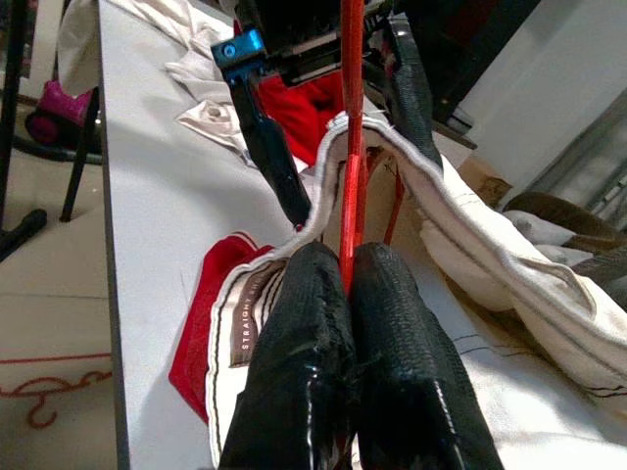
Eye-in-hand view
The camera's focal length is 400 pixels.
| the surface at x=361, y=330 depth (cm) | 6.7 |
| the surface at x=192, y=228 depth (cm) | 30.5 |
| the surface at x=126, y=171 depth (cm) | 31.5 |
| the surface at x=147, y=71 depth (cm) | 47.5 |
| the surface at x=132, y=407 depth (cm) | 18.0 |
| the surface at x=235, y=55 depth (cm) | 18.1 |
